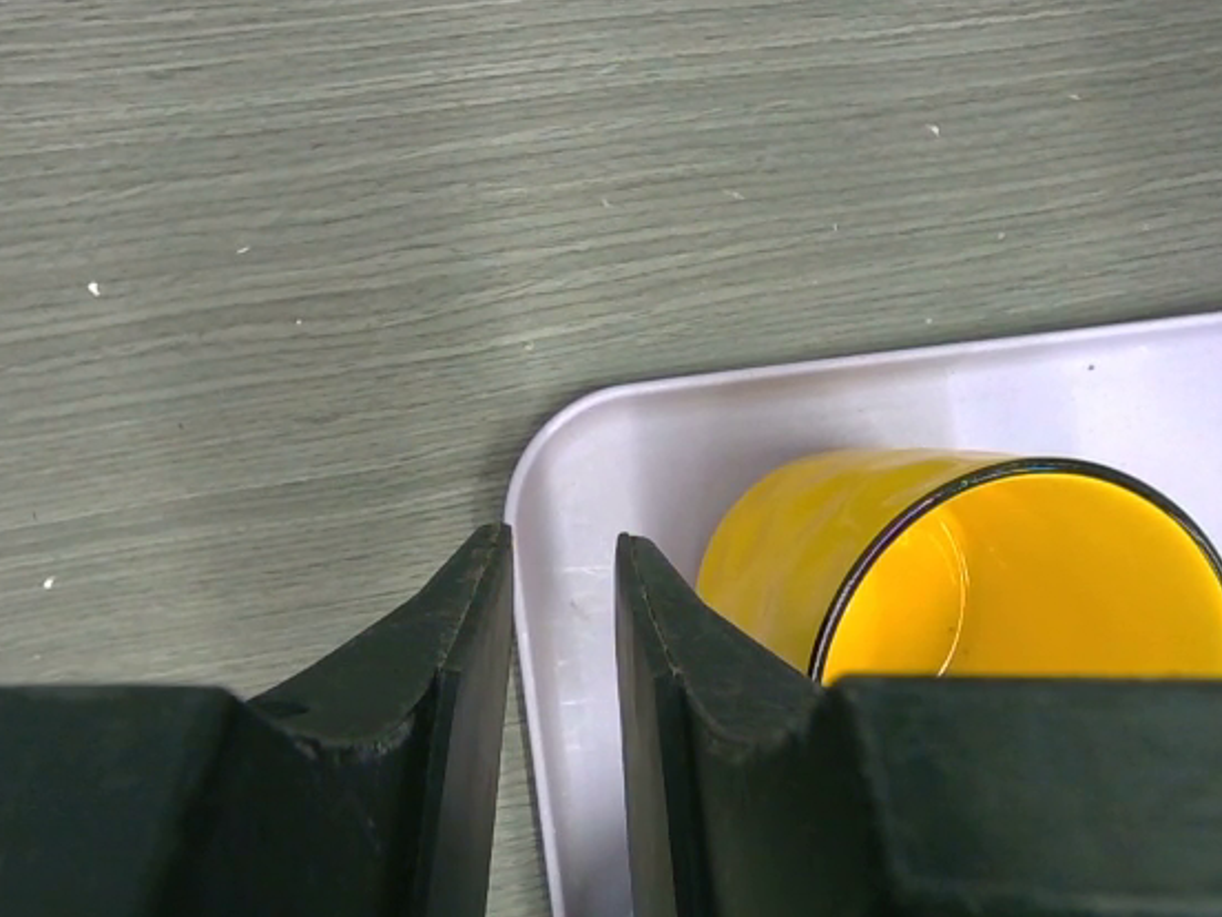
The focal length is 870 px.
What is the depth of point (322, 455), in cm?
21.8
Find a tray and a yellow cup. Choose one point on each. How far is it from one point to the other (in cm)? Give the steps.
Tray: pixel (1169, 402), depth ≈ 25.1 cm
Yellow cup: pixel (922, 563), depth ≈ 23.1 cm
Gap across the image ≈ 9.3 cm
Depth gap = 25.1 - 23.1 = 2.0 cm
Total distance = sqrt(gap across the image^2 + depth gap^2) = sqrt(9.3^2 + 2.0^2) = 9.5 cm
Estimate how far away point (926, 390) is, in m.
0.239
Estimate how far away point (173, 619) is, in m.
0.215
